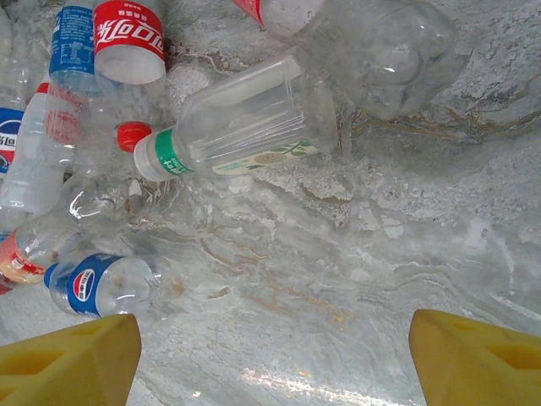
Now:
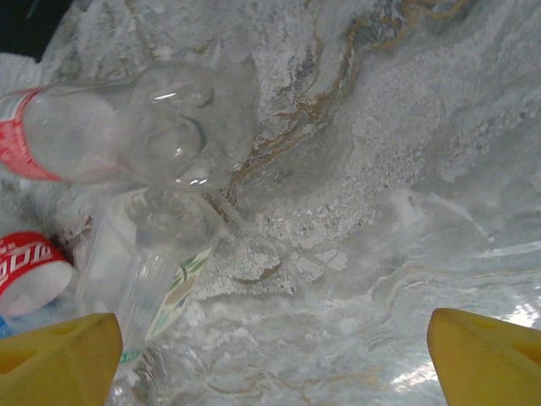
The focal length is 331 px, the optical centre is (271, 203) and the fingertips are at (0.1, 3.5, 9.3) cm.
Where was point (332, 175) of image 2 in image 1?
[447, 176]
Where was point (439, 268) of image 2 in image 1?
[459, 284]
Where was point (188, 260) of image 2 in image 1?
[305, 142]
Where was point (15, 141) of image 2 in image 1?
out of view
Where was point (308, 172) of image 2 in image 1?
[432, 161]
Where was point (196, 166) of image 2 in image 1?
[382, 89]
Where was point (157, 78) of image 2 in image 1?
[428, 13]
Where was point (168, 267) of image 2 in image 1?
[296, 134]
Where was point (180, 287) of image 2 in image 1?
[274, 155]
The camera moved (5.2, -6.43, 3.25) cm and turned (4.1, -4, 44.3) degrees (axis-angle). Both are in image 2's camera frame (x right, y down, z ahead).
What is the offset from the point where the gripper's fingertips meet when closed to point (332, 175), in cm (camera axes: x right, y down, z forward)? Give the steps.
Same point in image 1: (447, 176)
Lens distortion: small
With the camera's turn undone = (447, 176) rotated by (-4.1, 4, -44.3) degrees = (410, 71)
Disparity in y = 71 - 175 = -104 px
Pixels from centre = 71 - 203 = -132 px
Depth = (focal length * move down - pixels from centre * move ahead) / disparity = (331 * (-6.43) - (-132) * 3.25) / (-104) = (-2128.33 - (-429)) / (-104) = -1699.33 / (-104) = 16.3 cm
Right of the camera = (x - centre x) * depth / focal length = (332 - 271) * 16.3 / 331 = 3.0 cm
Down from the camera = (y - centre y) * depth / focal length = (175 - 203) * 16.3 / 331 = -1.4 cm
Offset = (right, down, depth) - fingertips = (3.0, -1.4, 16.3) - (0.1, 3.5, 9.3) = (2.9, -4.9, 7.0) cm
Between the fingers? no
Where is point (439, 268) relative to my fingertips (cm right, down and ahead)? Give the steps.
Same point in image 1: (459, 284)
Lens distortion: small
With the camera's turn undone = (459, 284) rotated by (-4.1, 4, -44.3) degrees = (502, 139)
Disparity in y = 139 - 268 = -129 px
Pixels from centre = 139 - 203 = -64 px
Depth = (focal length * move down - pixels from centre * move ahead) / disparity = (331 * (-6.43) - (-64) * 3.25) / (-129) = (-2128.33 - (-208)) / (-129) = -1920.33 / (-129) = 14.9 cm
Right of the camera = (x - centre x) * depth / focal length = (439 - 271) * 14.9 / 331 = 7.6 cm
Down from the camera = (y - centre y) * depth / focal length = (268 - 203) * 14.9 / 331 = 2.9 cm
Offset = (right, down, depth) - fingertips = (7.6, 2.9, 14.9) - (0.1, 3.5, 9.3) = (7.5, -0.6, 5.6) cm
Between the fingers? no
